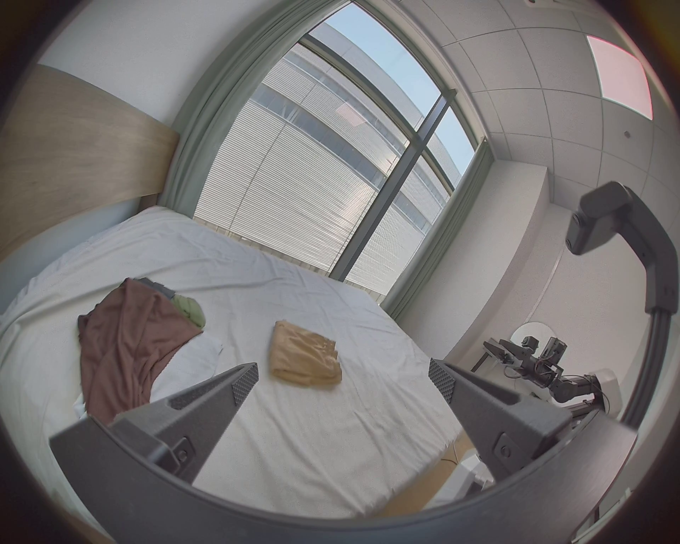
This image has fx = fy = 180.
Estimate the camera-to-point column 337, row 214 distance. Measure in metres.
approximately 1.59 m
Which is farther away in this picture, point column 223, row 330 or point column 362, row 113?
point column 362, row 113
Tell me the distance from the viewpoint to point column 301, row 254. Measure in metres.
approximately 1.59 m
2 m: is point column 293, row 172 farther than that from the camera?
no
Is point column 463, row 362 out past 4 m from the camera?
no
